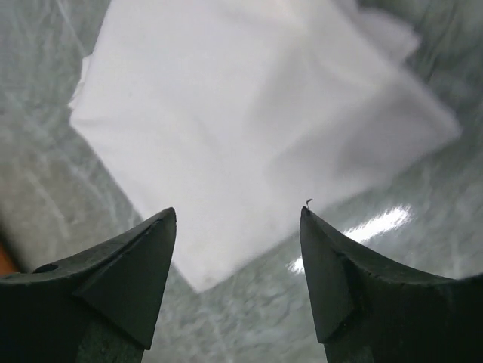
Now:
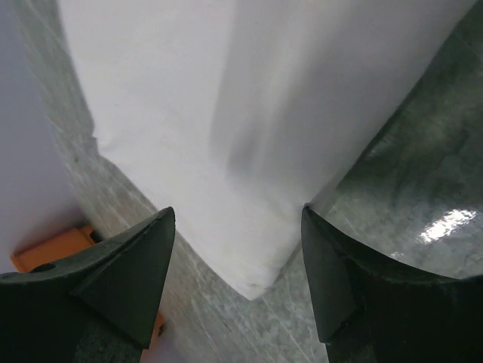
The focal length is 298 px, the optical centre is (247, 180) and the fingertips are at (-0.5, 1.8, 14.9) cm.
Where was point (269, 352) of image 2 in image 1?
[182, 343]
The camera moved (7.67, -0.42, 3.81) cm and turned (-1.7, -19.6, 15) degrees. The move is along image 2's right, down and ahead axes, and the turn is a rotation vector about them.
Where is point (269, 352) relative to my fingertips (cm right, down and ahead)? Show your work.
Match in image 1: (182, 343)
Lens distortion: small
Corrected for the turn = (182, 343) rotated by (1.7, 19.6, -15) degrees = (327, 331)
Parallax in x = 327 - 269 = 58 px
Pixels from centre = 327 - 247 = 80 px
Depth = (focal length × move right - pixels from centre × move ahead) / parallax = (298 × 7.67 - 80 × 3.81) / 58 = (2285.66 - 304.8) / 58 = 1980.86 / 58 = 34.2 cm
Right of the camera ≈ 2.5 cm
Down from the camera ≈ 20.1 cm
Offset = (right, down, depth) - fingertips = (2.5, 20.1, 34.2) - (-0.5, 1.8, 14.9) = (3.0, 18.3, 19.3) cm
If I closed now, would that point be between the fingertips? no
